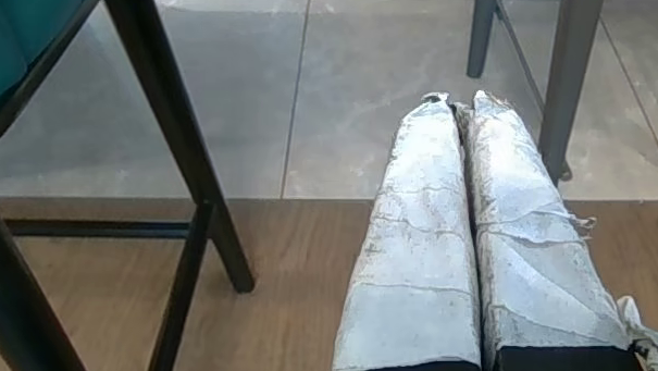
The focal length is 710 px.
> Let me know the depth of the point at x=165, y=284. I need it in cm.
101.4 centimetres
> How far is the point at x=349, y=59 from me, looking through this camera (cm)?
139.2 centimetres
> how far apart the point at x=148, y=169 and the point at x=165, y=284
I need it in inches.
9.6 inches
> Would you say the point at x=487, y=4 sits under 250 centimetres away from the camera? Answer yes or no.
Yes
